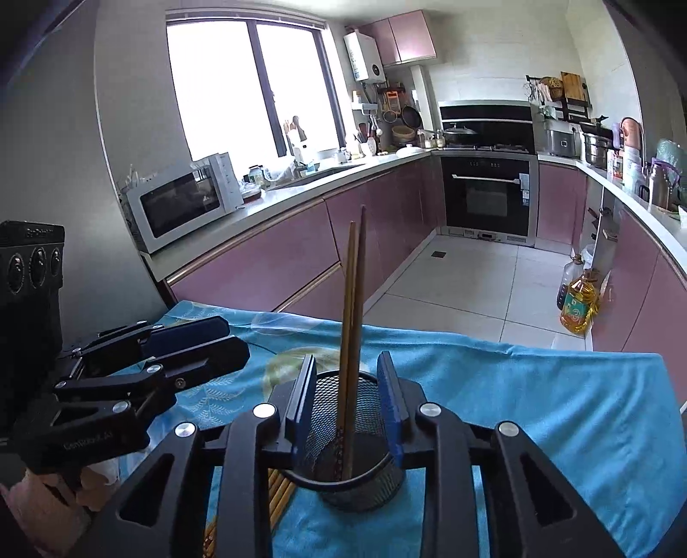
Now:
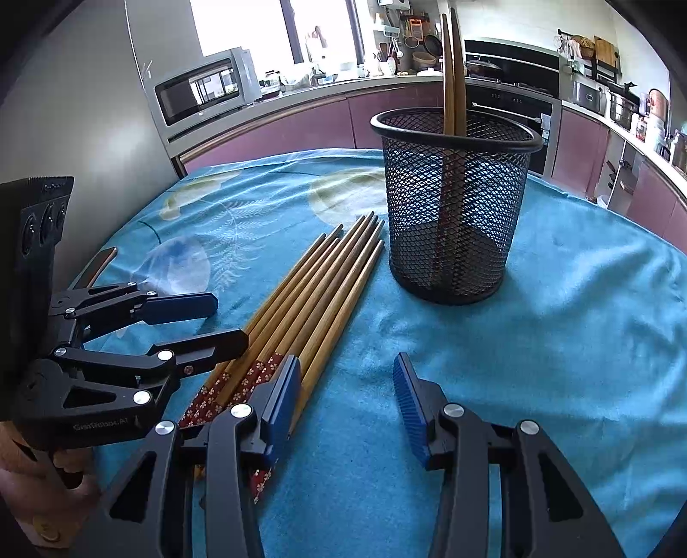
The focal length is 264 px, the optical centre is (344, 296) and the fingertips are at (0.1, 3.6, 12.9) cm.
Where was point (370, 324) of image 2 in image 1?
[293, 522]
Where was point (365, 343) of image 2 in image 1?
[289, 532]
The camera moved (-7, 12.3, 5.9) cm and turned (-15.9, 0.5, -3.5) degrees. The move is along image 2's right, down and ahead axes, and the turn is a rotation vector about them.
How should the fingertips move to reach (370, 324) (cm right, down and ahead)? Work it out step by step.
In image 1: (293, 522)
Lens distortion: too large to triangulate
Depth: about 15.0 cm
Right of the camera = (x - centre x) * depth / focal length = (370 - 344) * 15.0 / 264 = 1.5 cm
Down from the camera = (y - centre y) * depth / focal length = (324 - 296) * 15.0 / 264 = 1.6 cm
From the fingertips = (right, down, depth) - fingertips = (1.5, 1.6, 15.0) - (0.1, 3.6, 12.9) = (1.4, -2.0, 2.1) cm
Is that point where the fingertips would close? no
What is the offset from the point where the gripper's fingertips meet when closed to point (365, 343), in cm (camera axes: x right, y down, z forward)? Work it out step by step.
In image 1: (289, 532)
Lens distortion: too large to triangulate
Depth: about 14.2 cm
Right of the camera = (x - centre x) * depth / focal length = (365 - 344) * 14.2 / 264 = 1.1 cm
Down from the camera = (y - centre y) * depth / focal length = (343 - 296) * 14.2 / 264 = 2.5 cm
From the fingertips = (right, down, depth) - fingertips = (1.1, 2.5, 14.2) - (0.1, 3.6, 12.9) = (1.0, -1.1, 1.3) cm
Is that point where the fingertips would close? no
